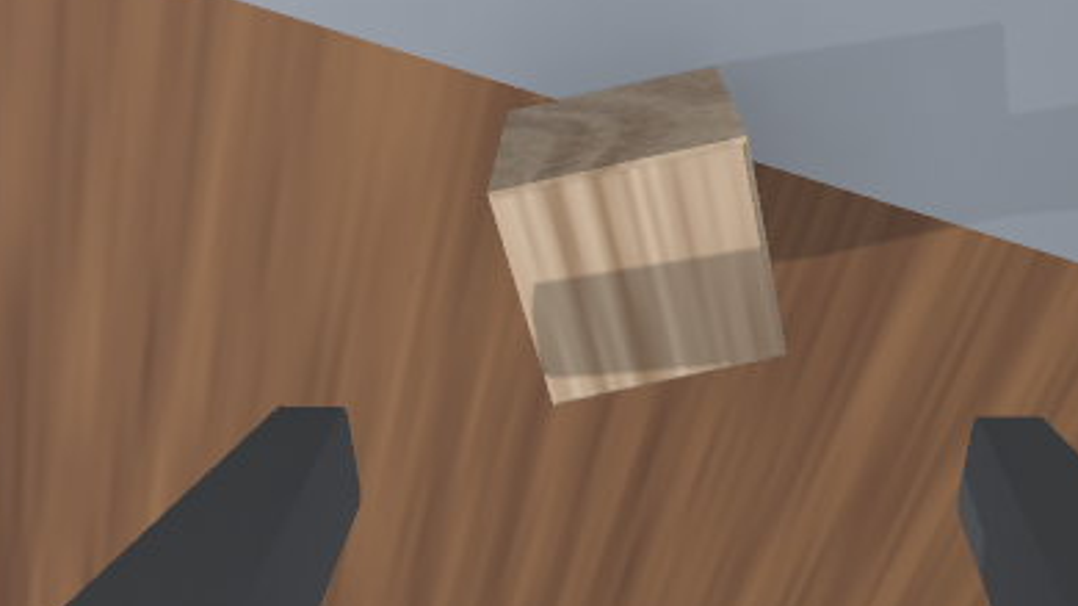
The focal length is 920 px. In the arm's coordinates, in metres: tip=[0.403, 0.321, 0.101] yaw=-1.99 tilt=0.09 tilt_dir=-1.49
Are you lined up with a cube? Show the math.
Cube: pixel (637, 236)
Spot straight below the gripper: (648, 348)
Error right in the image: about -0.001 m
Error up in the image: about 0.018 m
Image right, in the arm's axes = (cos(yaw), sin(yaw)) = (cos(-1.99), sin(-1.99)) = (-0.407, -0.913)
Image up, in the arm's axes = (-sin(yaw), cos(yaw)) = (0.913, -0.407)
Move = error right * image right + error up * image up = -0.001 * (-0.407, -0.913) + 0.018 * (0.913, -0.407) = (0.017, -0.006) m
Goal = tip + move = (0.403, 0.321) + (0.017, -0.006) = (0.420, 0.315) m
Length of the move = sqrt(0.017^2 + (-0.006)^2) = 0.018 m
Lined up (within 0.02 m)? 0.018 < 0.02, so yes
